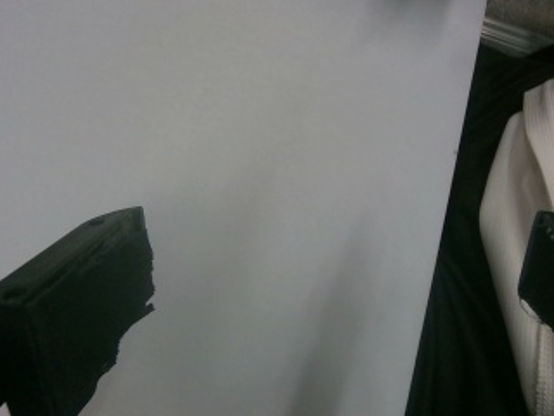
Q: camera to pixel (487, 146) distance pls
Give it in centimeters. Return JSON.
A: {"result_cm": 25.4}
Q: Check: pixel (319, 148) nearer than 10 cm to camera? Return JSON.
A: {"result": false}
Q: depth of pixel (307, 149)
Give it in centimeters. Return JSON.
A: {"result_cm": 22.0}
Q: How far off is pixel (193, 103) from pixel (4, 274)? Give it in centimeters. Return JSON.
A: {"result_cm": 13.3}
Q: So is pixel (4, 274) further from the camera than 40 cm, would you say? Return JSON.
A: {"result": false}
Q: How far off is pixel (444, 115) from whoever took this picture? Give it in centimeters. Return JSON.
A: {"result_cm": 23.3}
